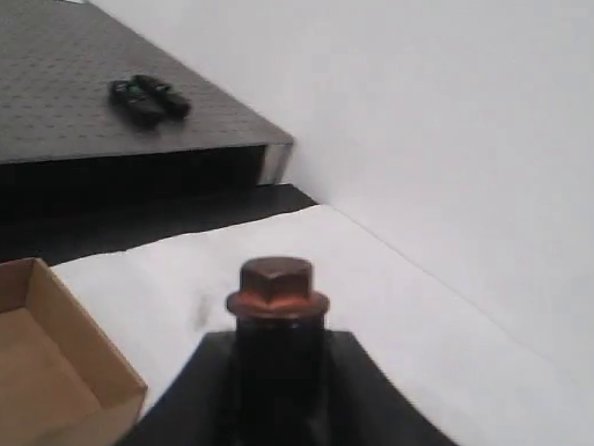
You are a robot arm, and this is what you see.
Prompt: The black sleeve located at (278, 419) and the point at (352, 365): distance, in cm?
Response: 1.8 cm

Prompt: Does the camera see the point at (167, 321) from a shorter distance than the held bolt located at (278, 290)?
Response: nope

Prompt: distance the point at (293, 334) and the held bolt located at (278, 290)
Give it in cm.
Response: 0.9 cm

